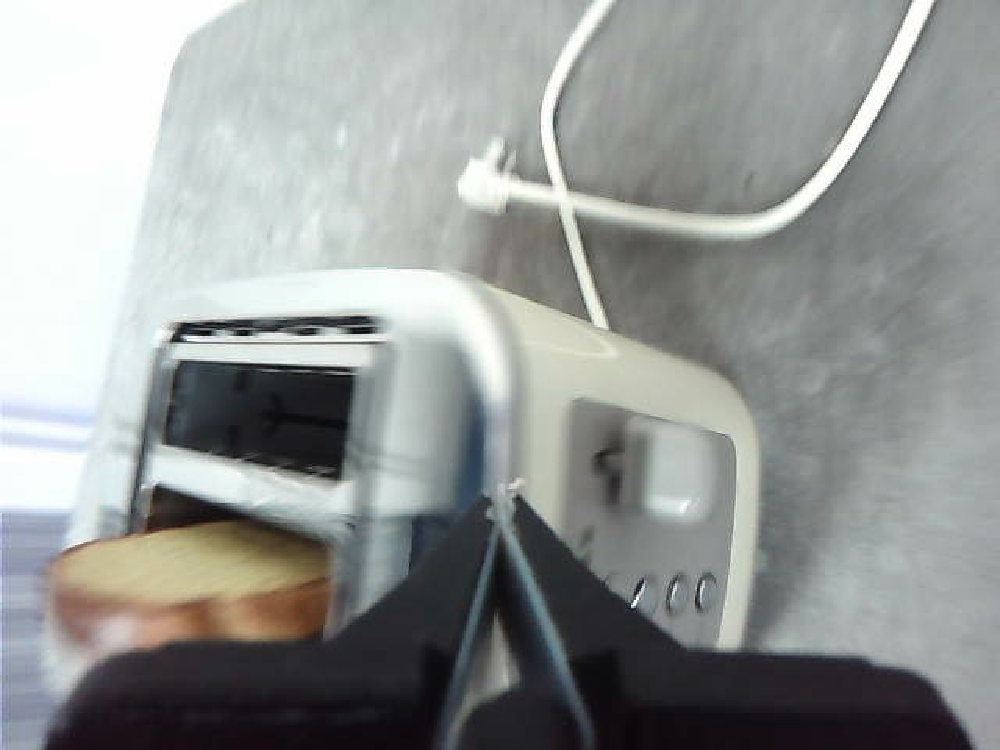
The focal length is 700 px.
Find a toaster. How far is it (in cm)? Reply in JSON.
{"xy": [400, 430], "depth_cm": 20.1}
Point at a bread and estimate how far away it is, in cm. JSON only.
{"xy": [227, 578], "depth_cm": 22.6}
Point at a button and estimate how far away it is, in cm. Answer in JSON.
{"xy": [678, 592], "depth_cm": 24.3}
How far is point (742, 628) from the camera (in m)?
0.28
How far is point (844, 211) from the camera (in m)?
0.31
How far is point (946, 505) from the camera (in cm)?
26.7
